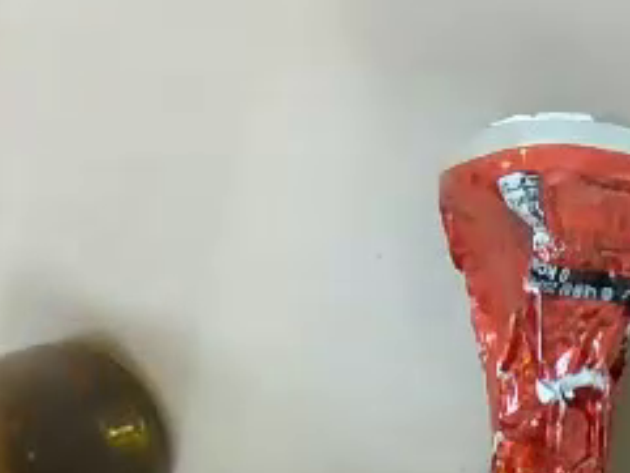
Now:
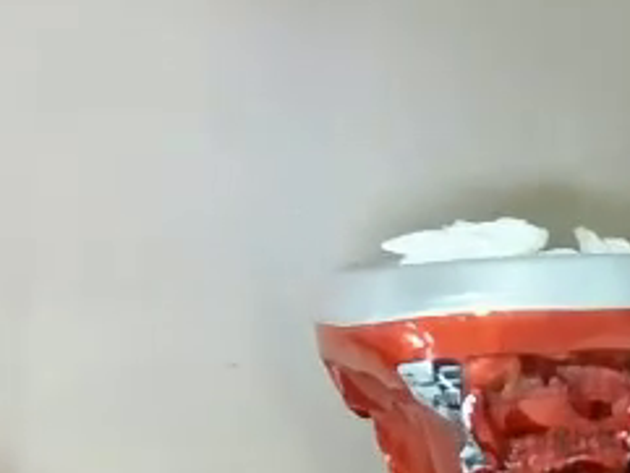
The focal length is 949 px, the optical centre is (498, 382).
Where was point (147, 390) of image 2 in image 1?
[312, 273]
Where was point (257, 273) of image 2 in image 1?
[404, 188]
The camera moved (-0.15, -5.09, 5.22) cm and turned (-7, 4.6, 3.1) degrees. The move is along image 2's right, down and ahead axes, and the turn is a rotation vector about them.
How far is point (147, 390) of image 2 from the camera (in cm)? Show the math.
Match in image 1: (312, 273)
Lens distortion: too large to triangulate
Depth by eye: about 16.0 cm
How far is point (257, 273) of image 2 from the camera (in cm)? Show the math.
Match in image 1: (404, 188)
Lens distortion: small
With the camera's turn undone = (404, 188) rotated by (7, -4.6, -3.1) degrees = (308, 68)
Disparity in y = 68 - 273 = -205 px
Pixels from centre = 68 - 382 = -314 px
Depth = (focal length * move down - pixels from centre * move ahead) / disparity = (949 * (-5.09) - (-314) * 5.22) / (-205) = (-4830.41 - (-1639.08)) / (-205) = -3191.33 / (-205) = 15.6 cm
